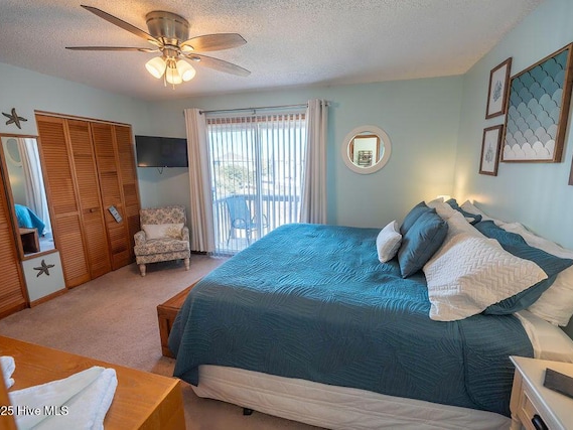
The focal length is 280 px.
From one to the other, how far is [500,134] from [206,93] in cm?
334

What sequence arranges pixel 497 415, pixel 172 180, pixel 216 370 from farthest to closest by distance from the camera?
pixel 172 180 → pixel 216 370 → pixel 497 415

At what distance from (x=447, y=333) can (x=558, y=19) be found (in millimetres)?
1823

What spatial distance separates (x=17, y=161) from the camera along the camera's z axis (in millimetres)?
2792

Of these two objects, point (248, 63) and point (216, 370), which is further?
point (248, 63)

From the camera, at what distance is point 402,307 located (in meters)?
1.37

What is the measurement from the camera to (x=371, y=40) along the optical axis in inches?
85.7

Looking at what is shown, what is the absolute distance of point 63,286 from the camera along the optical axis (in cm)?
322

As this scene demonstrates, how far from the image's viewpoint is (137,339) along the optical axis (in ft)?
7.70

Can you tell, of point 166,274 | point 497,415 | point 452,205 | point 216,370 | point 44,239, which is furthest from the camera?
point 166,274

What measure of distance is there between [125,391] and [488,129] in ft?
9.58

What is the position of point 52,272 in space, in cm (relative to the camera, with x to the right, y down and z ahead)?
(-252, 62, 311)

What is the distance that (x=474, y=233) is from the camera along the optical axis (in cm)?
167

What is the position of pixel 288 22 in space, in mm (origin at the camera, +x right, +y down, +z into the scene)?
(17, -1332, 1927)

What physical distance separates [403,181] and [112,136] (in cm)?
377

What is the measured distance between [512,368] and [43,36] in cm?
353

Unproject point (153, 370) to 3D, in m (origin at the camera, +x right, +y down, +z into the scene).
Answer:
(-0.94, 1.10, 2.02)

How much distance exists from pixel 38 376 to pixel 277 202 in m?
3.04

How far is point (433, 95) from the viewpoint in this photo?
3061mm

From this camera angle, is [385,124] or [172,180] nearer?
[385,124]

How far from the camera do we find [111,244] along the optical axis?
12.4 ft

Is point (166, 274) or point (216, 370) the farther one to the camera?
point (166, 274)

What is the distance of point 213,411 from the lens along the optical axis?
5.51 feet
